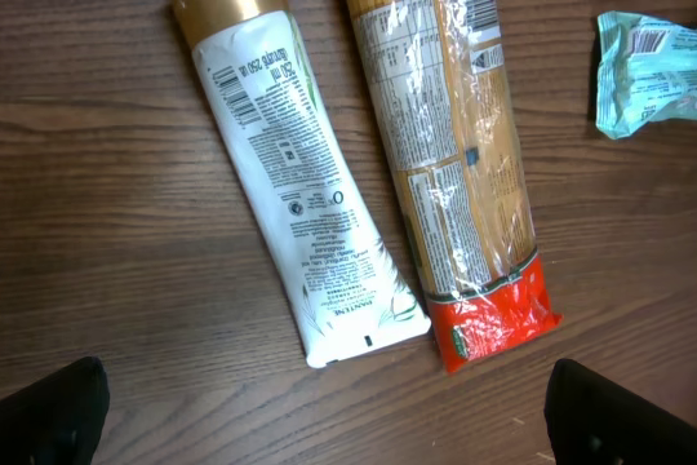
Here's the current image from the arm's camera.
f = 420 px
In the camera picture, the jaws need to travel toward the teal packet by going up.
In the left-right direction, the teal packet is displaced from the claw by 231mm right.
